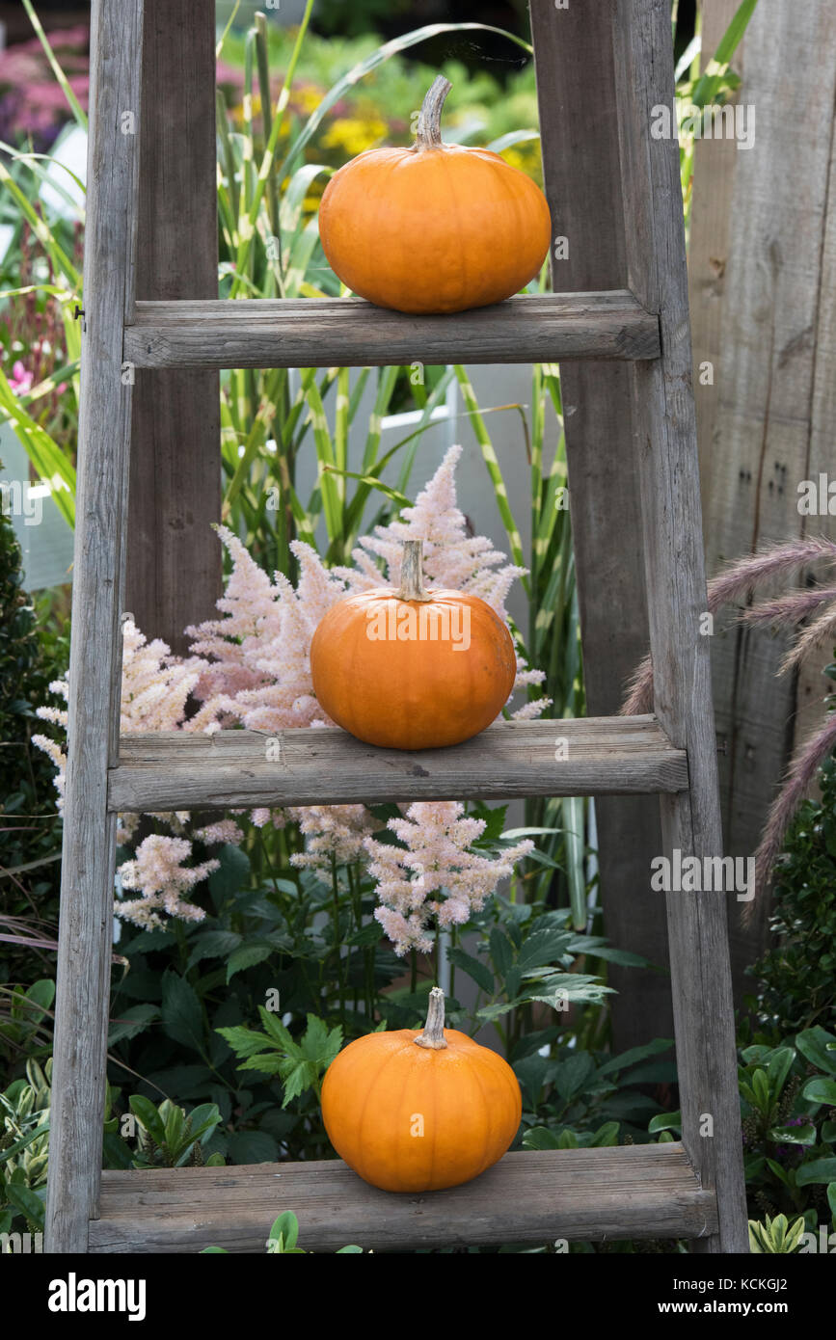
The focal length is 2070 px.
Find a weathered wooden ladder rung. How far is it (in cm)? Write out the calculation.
Location: (386, 334)
Edge pixels: (124, 337), (656, 330)
Apparent span = sqrt((656 - 124)^2 + (337 - 330)^2) = 532 px
True span: about 33.5 cm
Depth = focal length * true span / apparent span = 2070 * 33.5 / 532 = 130.3 cm
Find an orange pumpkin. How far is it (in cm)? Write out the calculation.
Location: (434, 222)
Edge pixels: (319, 213), (550, 232)
Apparent span = sqrt((550 - 319)^2 + (232 - 213)^2) = 232 px
True span: about 14.7 cm
Depth = focal length * true span / apparent span = 2070 * 14.7 / 232 = 131.2 cm
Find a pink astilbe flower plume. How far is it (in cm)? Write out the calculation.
Location: (434, 872)
Edge pixels: (384, 928), (482, 818)
Apparent span = sqrt((482 - 384)^2 + (928 - 818)^2) = 147 px
True span: about 10.8 cm
Depth = focal length * true span / apparent span = 2070 * 10.8 / 147 = 152.1 cm
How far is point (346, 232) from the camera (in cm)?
132.8
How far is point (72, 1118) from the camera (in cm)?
132.1
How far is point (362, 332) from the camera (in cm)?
130.2
